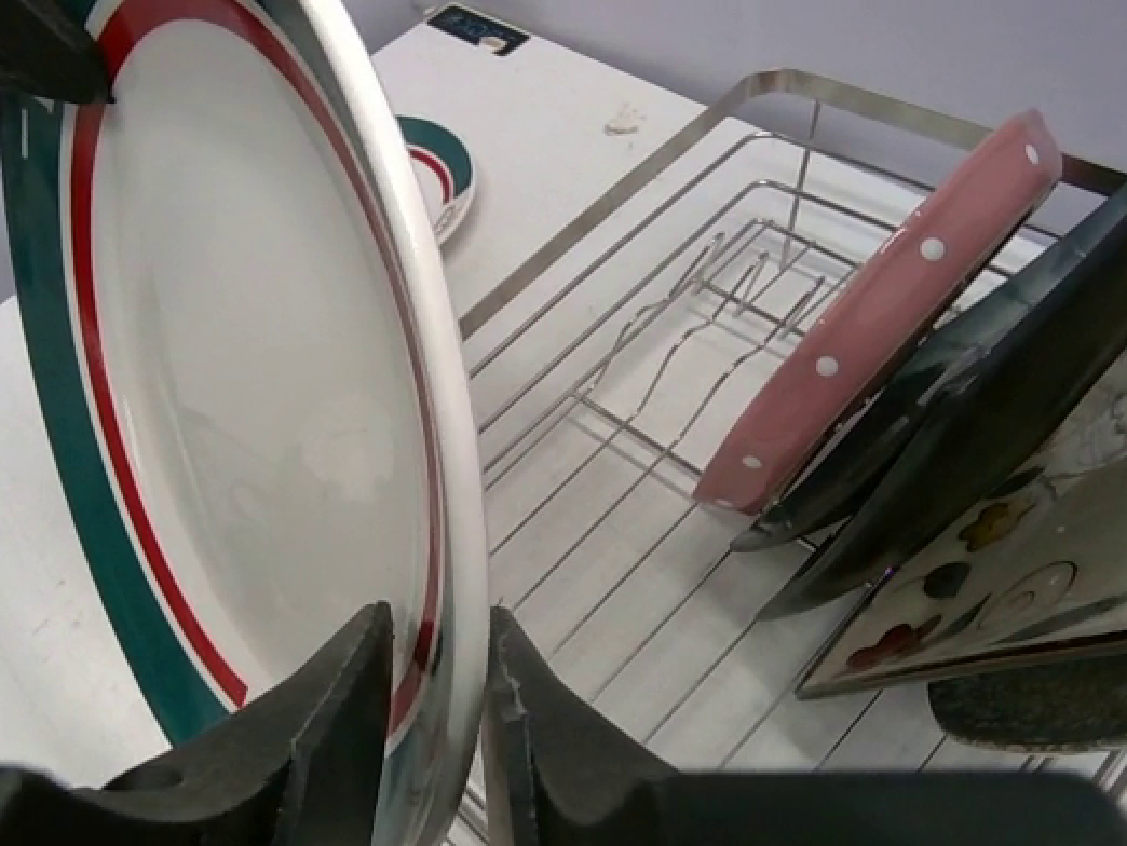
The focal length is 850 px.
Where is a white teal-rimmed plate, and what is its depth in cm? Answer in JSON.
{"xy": [238, 314], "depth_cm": 18.2}
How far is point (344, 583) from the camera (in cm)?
17.8
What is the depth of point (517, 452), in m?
0.494
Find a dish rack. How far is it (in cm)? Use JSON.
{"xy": [616, 355], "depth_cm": 51.7}
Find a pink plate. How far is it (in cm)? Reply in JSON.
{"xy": [961, 225], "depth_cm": 26.7}
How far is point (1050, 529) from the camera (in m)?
0.303
